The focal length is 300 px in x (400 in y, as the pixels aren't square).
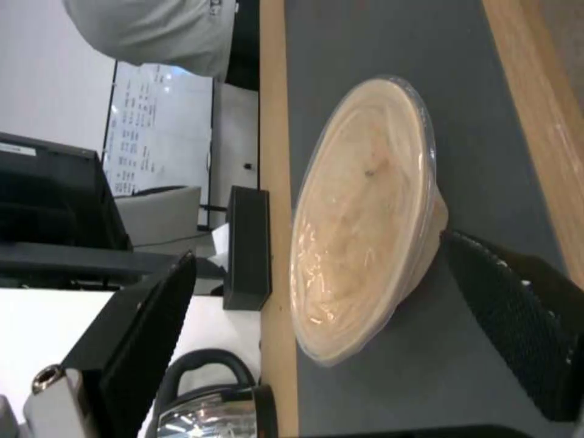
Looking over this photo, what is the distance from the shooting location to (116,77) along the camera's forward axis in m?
2.83

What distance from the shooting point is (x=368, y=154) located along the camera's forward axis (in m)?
0.26

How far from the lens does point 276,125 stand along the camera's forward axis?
74.6cm

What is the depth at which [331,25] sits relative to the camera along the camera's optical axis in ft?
1.53

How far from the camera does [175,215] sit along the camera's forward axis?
6.144 ft

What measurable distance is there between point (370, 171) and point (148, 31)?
1.23m

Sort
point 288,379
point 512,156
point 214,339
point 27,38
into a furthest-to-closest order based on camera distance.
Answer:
point 27,38 → point 214,339 → point 288,379 → point 512,156

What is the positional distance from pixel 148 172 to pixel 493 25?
2.94 m

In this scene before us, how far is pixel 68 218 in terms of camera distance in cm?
78.3

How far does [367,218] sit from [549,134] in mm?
133

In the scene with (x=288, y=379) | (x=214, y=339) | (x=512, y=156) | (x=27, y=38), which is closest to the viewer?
(x=512, y=156)

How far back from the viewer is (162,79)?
9.796 feet

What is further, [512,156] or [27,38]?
[27,38]

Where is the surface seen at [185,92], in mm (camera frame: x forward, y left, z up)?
(3041, 1115, 1013)

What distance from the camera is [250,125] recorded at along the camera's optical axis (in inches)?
129.22

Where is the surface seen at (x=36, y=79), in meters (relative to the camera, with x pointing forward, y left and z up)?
(2.744, 2.421, 1.021)

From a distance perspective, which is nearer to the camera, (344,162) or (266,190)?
(344,162)

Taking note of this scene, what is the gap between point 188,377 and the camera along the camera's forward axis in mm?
657

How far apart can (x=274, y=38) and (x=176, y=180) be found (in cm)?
220.7

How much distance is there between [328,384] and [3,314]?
0.69 meters

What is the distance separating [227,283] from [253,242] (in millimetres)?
95

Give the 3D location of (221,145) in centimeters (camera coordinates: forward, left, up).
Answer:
(309.4, 75.2, 60.9)

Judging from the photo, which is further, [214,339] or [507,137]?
[214,339]
